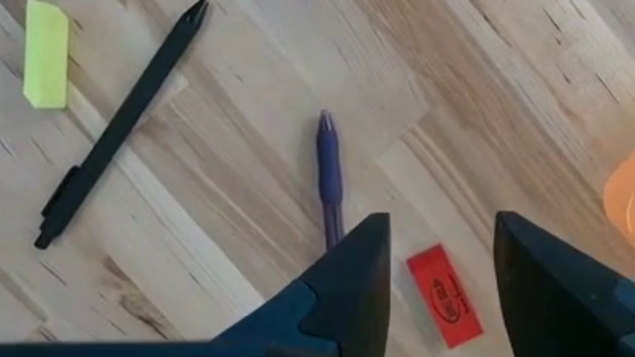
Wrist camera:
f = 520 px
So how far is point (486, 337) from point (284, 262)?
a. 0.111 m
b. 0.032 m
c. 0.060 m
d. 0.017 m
a. 0.111 m
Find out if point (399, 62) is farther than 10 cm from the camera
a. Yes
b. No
a. Yes
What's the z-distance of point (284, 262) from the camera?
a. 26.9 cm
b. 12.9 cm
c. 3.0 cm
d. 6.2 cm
a. 26.9 cm
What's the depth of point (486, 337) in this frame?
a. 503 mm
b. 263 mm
b. 263 mm
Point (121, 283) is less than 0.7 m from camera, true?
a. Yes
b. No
a. Yes
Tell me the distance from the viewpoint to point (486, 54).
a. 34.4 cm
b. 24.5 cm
b. 24.5 cm
